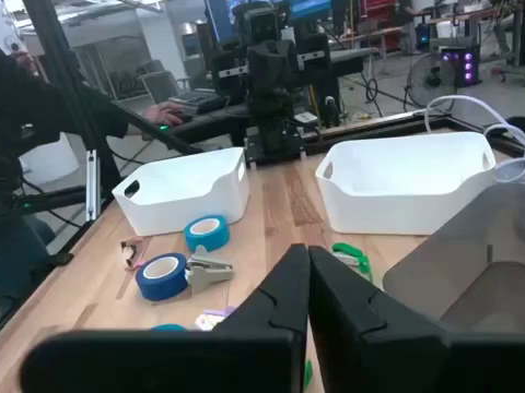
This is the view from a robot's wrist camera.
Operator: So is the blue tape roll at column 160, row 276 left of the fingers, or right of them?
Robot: left
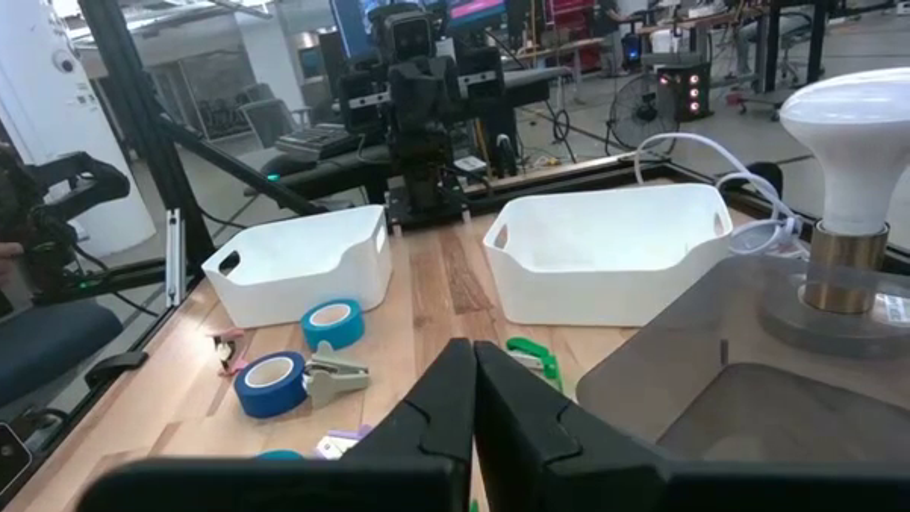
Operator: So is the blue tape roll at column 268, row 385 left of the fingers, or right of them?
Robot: left
